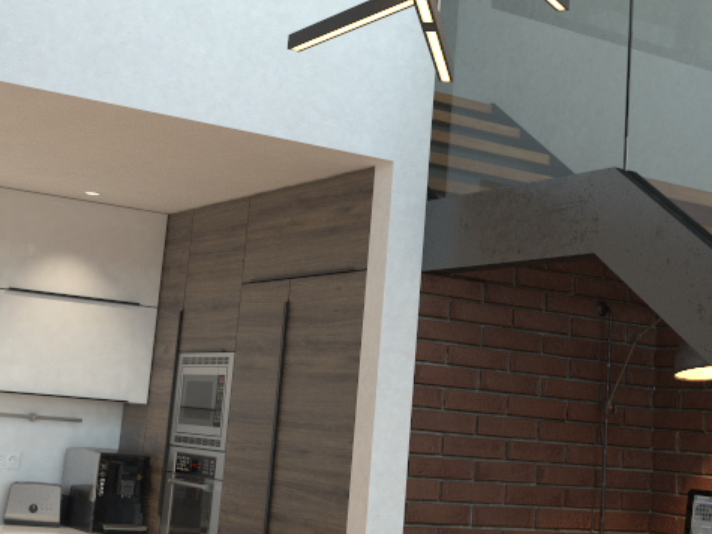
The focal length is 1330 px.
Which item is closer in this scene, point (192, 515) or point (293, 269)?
point (293, 269)

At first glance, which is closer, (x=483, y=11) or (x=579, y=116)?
(x=579, y=116)

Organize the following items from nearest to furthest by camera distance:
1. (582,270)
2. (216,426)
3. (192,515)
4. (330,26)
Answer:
1. (330,26)
2. (582,270)
3. (216,426)
4. (192,515)

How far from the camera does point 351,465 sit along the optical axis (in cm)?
495

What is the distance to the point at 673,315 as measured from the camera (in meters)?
3.84

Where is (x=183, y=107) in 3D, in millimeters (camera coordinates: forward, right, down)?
(4527, -589, -546)

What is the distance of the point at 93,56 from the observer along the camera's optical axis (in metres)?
4.37

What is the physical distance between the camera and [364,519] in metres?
4.82

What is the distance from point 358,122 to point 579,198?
1.00 metres

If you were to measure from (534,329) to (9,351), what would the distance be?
2.53 metres

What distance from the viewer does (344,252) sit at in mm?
5190

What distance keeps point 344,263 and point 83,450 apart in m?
2.03

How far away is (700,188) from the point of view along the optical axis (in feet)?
12.7

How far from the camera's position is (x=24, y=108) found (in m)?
4.58

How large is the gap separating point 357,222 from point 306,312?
1.57ft

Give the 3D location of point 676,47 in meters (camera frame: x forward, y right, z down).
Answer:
(4.03, 0.99, -0.67)

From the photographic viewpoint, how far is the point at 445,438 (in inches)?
197

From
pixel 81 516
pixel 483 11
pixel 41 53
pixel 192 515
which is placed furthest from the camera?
pixel 192 515

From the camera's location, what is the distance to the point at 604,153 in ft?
14.0

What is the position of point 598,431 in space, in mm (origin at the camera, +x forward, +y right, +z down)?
(5404, 978, 657)

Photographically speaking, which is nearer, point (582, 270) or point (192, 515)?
point (582, 270)

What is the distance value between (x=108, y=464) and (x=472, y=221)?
2490 mm

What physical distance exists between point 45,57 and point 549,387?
7.65 ft
